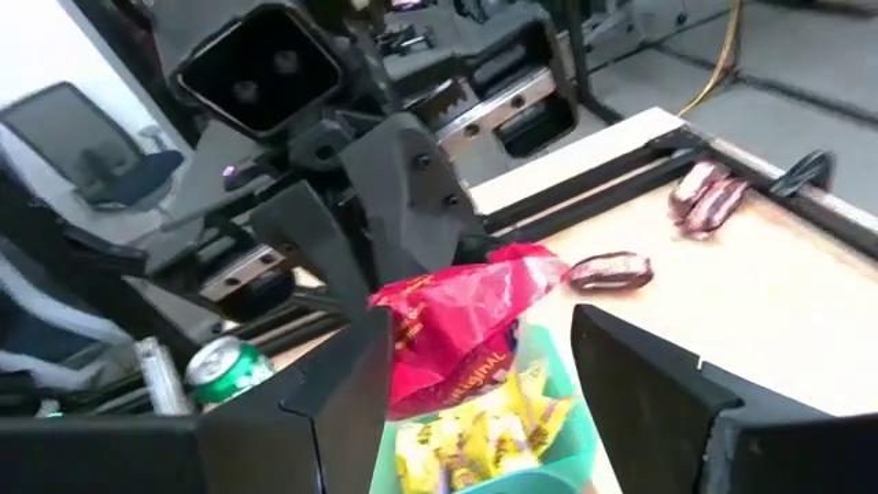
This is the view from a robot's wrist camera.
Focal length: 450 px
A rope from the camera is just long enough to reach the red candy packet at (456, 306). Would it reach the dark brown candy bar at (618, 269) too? no
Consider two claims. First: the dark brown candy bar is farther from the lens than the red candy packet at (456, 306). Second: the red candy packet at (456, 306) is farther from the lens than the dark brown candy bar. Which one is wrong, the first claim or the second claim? the second claim
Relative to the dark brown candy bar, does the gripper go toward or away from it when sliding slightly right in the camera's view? toward
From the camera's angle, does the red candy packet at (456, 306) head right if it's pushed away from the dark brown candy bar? no
